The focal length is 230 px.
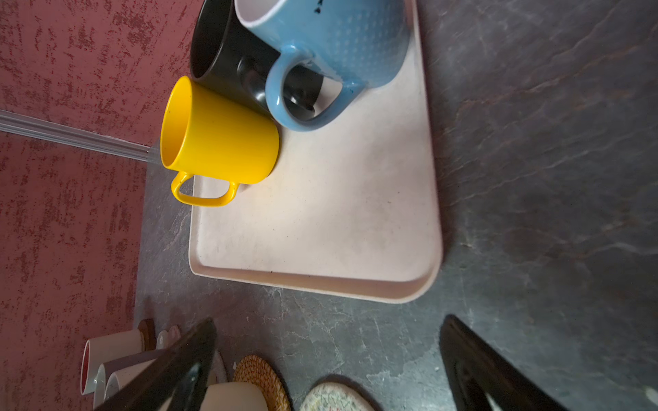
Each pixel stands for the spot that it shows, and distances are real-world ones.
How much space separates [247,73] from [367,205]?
0.427 ft

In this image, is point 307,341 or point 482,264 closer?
point 482,264

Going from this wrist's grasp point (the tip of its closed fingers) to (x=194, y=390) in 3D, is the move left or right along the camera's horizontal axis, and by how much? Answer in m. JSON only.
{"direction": "left", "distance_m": 0.046}

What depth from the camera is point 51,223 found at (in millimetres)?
569

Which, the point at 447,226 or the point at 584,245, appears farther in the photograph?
the point at 447,226

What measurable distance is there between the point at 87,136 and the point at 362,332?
2.859 ft

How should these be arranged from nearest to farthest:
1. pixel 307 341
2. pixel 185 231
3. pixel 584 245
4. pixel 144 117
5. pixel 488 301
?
pixel 584 245 < pixel 488 301 < pixel 307 341 < pixel 185 231 < pixel 144 117

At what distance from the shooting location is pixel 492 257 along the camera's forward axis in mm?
129

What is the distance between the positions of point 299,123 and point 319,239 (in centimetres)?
10.5

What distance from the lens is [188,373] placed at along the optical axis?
0.263 feet

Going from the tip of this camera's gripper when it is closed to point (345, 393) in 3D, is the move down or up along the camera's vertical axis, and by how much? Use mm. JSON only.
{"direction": "down", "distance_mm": 83}

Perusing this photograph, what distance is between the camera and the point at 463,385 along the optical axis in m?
0.079

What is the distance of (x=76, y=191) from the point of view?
61.6cm

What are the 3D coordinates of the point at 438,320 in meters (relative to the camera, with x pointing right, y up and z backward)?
(0.071, -0.071, -0.143)

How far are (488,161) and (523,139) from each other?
0.061 ft

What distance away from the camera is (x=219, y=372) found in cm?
29.1

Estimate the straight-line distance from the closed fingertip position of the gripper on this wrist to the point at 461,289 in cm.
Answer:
9.3

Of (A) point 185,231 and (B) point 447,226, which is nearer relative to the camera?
(B) point 447,226

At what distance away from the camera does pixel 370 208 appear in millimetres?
181

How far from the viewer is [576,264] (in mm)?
109

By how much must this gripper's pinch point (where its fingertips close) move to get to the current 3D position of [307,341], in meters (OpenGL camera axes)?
(-0.015, -0.071, -0.116)

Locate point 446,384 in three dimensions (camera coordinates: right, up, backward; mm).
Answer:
(72, -103, -137)

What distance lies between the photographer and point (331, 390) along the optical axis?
178 mm

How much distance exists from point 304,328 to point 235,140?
177 millimetres

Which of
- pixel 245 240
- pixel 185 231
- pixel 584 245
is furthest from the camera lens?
pixel 185 231

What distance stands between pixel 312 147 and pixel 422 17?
0.428 feet

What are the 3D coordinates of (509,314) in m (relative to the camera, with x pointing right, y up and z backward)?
(0.098, -0.057, -0.122)
